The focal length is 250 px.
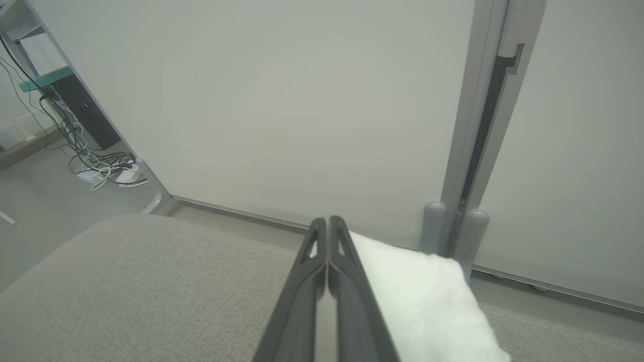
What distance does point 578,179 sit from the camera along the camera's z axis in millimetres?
335

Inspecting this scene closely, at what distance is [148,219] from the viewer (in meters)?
0.394

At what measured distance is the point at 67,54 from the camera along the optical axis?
0.670 metres

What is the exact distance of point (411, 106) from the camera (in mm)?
380

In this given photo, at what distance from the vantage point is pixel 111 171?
143.3 centimetres

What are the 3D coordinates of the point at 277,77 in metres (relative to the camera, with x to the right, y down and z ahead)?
(-0.079, -0.224, 0.450)

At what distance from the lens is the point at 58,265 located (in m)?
0.335

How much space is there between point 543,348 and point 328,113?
0.416 m

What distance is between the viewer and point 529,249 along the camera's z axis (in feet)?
1.450

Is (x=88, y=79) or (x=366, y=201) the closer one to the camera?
(x=366, y=201)

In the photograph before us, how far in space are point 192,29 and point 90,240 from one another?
1.348 ft

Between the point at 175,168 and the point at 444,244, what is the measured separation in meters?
0.849

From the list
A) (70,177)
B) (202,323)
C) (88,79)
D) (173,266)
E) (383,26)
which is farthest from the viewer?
(70,177)

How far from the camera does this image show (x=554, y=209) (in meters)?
0.377

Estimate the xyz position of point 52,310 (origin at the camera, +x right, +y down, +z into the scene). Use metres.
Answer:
(-0.307, 0.125, 0.268)

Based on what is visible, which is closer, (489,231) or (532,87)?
(532,87)

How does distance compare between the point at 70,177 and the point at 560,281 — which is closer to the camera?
the point at 560,281

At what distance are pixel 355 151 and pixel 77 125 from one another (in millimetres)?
1763

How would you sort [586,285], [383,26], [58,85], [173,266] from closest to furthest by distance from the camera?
[173,266] → [383,26] → [586,285] → [58,85]

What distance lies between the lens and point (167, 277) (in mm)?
279

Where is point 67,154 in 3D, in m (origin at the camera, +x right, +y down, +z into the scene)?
(-1.848, -0.338, 1.741)

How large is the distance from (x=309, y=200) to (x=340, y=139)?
8.38 inches

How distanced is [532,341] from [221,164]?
725 mm
